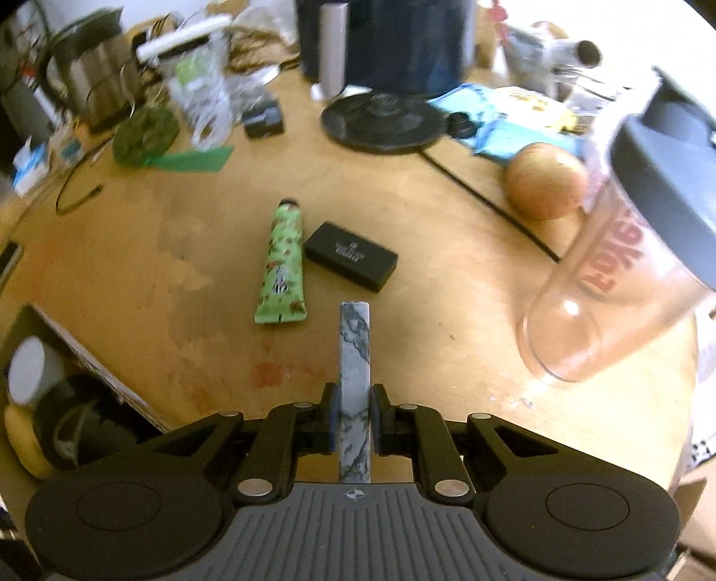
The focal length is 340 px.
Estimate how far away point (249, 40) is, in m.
0.48
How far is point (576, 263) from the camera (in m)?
0.15
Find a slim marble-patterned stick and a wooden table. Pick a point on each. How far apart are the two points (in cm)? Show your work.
Slim marble-patterned stick: pixel (355, 358), depth: about 12.3 cm
Wooden table: pixel (179, 291), depth: about 25.8 cm
Gap in the image plane: about 15.2 cm
Depth gap = 25.8 - 12.3 = 13.5 cm
Straight-line distance = sqrt(gap in the image plane^2 + depth gap^2) = sqrt(15.2^2 + 13.5^2) = 20.3 cm
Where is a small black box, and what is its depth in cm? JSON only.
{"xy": [351, 255], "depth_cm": 25.1}
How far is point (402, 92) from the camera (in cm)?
39.1
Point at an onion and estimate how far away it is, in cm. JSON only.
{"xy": [544, 181], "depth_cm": 24.4}
